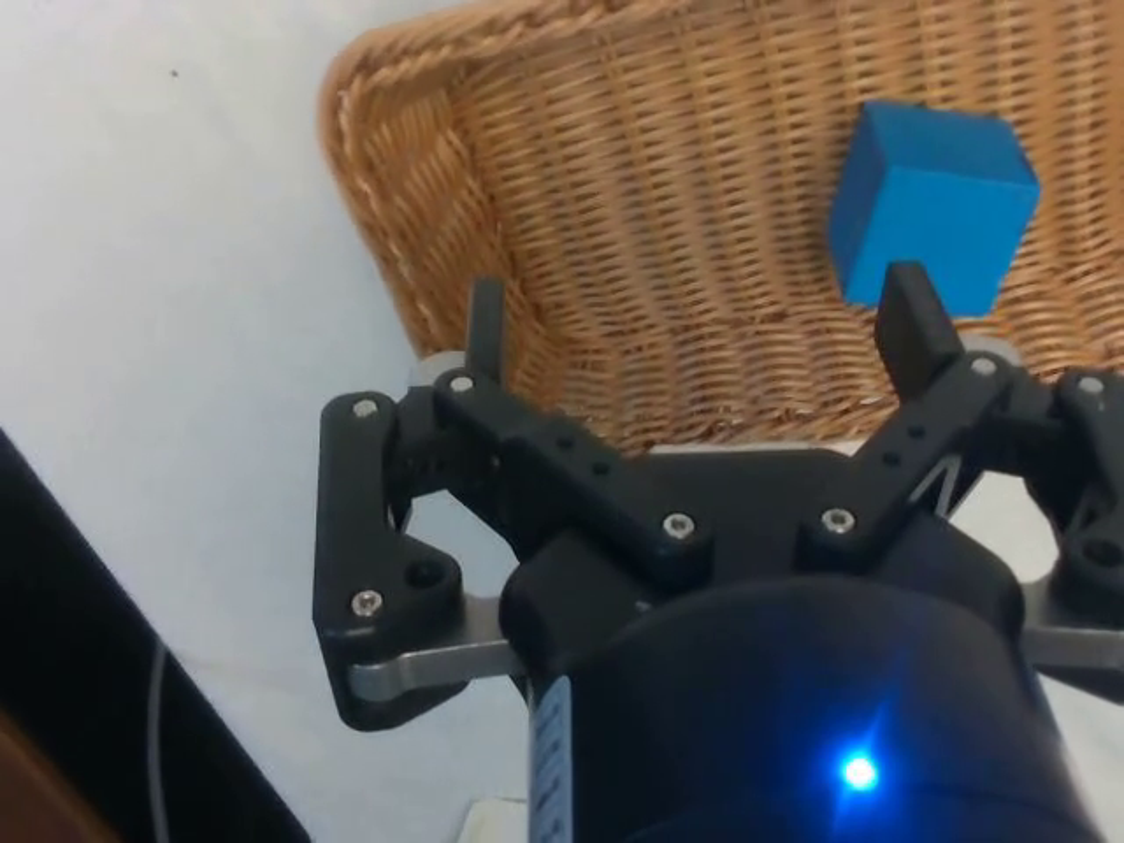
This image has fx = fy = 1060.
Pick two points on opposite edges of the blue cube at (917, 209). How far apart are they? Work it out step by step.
Real size ≈ 7.0 cm
Opposite edges: (833, 197), (1026, 226)
Size in the image = √((1026 − 833)² + (226 − 197)²) = 195 px
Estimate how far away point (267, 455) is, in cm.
52.4
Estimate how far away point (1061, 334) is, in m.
0.402
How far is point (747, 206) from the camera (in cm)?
40.0
